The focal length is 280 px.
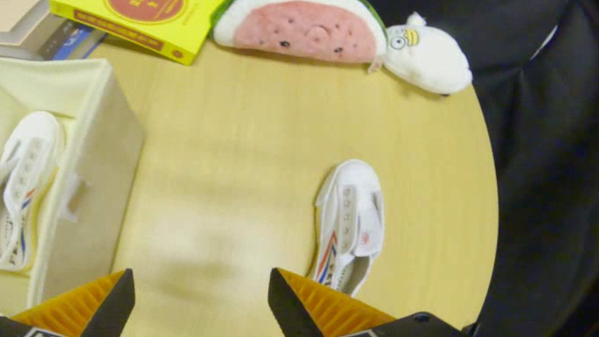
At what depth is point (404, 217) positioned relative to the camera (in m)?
0.43

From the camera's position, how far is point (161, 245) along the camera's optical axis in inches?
11.49

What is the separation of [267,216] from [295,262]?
0.256 feet

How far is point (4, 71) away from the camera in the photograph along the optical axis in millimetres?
157

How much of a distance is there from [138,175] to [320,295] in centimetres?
28.8

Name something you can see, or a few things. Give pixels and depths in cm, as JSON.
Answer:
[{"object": "cream fabric storage box", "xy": [98, 153], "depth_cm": 19.7}, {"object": "watermelon plush", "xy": [300, 22], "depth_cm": 37.4}, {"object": "small white plush", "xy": [428, 58], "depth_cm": 45.2}, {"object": "wooden table", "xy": [240, 180], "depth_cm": 35.6}]

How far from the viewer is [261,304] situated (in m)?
0.31

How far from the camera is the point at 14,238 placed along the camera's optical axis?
0.19 meters

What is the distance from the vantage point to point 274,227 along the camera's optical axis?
349mm

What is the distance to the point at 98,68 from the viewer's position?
179 millimetres

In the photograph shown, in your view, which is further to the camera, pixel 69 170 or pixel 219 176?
pixel 219 176

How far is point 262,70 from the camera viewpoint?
438 mm

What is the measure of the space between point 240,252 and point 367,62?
1.405ft

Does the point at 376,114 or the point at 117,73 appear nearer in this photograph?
the point at 117,73

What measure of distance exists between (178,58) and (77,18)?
7.38 inches

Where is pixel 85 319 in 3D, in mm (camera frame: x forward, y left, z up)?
(70, 73, -71)

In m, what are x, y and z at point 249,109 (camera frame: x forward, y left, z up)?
(0.400, 0.071, 0.098)

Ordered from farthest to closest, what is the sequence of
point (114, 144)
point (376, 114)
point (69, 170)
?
1. point (376, 114)
2. point (114, 144)
3. point (69, 170)
